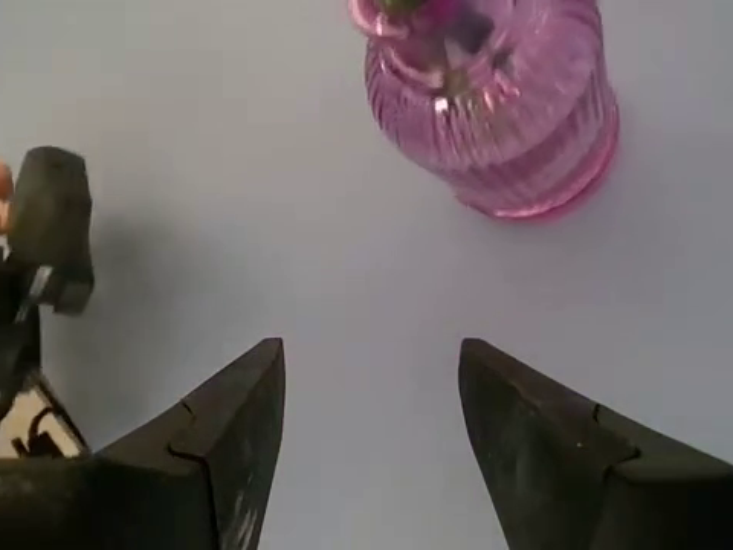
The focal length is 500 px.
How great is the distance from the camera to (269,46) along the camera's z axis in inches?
11.10

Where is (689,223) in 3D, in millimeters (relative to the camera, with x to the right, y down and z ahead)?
(113, -18, 182)

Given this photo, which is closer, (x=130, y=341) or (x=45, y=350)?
(x=130, y=341)

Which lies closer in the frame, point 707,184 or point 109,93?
point 707,184

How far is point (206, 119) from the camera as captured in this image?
11.96 inches

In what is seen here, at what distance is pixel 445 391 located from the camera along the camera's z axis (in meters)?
0.22

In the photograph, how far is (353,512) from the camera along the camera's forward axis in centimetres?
23.8

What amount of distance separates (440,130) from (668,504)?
4.39 inches

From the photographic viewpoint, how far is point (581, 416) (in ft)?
0.24

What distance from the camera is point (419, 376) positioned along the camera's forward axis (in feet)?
0.74

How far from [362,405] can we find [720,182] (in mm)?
167

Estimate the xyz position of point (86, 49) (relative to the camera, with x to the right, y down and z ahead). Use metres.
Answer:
(-0.222, -0.179, 0.374)

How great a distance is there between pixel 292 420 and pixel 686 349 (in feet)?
0.58

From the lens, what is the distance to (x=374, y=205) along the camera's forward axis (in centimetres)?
24.3

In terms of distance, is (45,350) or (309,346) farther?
(45,350)

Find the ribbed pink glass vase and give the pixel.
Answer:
[497, 107]

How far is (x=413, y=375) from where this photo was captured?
0.23 meters
